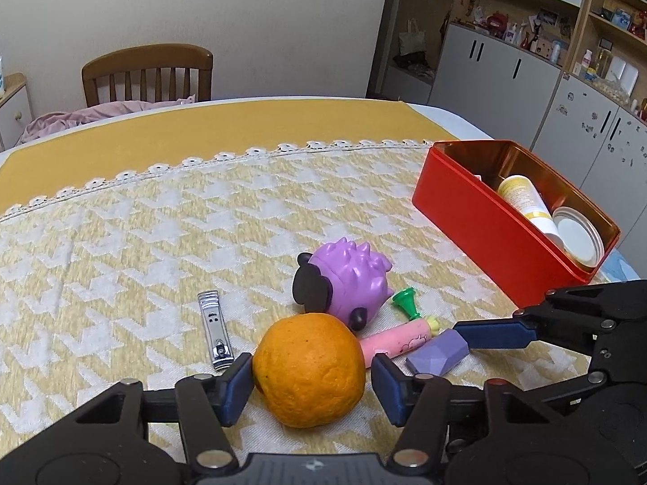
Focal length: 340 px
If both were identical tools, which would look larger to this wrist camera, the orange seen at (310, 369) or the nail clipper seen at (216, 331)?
the orange
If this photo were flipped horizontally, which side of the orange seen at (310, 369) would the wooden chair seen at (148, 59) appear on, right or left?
right
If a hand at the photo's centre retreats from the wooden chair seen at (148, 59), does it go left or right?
right
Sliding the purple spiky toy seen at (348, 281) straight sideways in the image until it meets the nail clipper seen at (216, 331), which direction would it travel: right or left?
left
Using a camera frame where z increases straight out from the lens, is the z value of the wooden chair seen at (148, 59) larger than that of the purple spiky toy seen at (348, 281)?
yes
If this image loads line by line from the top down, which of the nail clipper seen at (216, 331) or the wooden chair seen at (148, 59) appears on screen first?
the wooden chair
